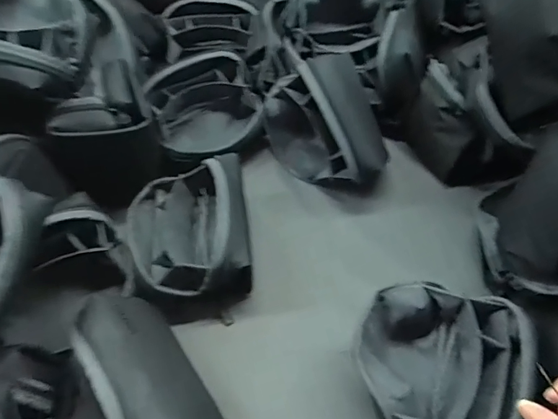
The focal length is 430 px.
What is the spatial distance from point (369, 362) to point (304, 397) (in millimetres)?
120

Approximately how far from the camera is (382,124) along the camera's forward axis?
665 mm

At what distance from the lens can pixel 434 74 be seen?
0.60m

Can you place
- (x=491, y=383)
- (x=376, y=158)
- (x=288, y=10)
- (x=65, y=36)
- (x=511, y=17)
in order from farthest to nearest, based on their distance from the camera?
(x=288, y=10) → (x=376, y=158) → (x=65, y=36) → (x=511, y=17) → (x=491, y=383)

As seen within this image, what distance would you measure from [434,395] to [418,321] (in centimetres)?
7.0

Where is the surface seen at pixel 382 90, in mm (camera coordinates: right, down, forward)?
(151, -174, 634)

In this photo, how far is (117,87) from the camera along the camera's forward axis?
530mm

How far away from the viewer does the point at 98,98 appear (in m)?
0.52

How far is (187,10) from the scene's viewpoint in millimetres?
757

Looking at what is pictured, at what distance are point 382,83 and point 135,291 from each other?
436 millimetres

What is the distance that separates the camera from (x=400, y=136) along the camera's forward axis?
0.67m

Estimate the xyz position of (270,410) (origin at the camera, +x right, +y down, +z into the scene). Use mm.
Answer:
(-10, 226, 487)

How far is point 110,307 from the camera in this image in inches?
16.07

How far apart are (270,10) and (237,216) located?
359mm

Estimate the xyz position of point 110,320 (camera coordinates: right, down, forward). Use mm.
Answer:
(-154, 102, 397)

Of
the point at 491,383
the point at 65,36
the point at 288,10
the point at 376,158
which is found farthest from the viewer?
the point at 288,10

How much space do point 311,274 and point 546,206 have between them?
0.916 feet

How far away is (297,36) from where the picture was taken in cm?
64.2

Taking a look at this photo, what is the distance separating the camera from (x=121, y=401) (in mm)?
348

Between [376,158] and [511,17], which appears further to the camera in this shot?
[376,158]

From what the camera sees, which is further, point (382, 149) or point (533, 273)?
point (382, 149)

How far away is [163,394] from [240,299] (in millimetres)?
170
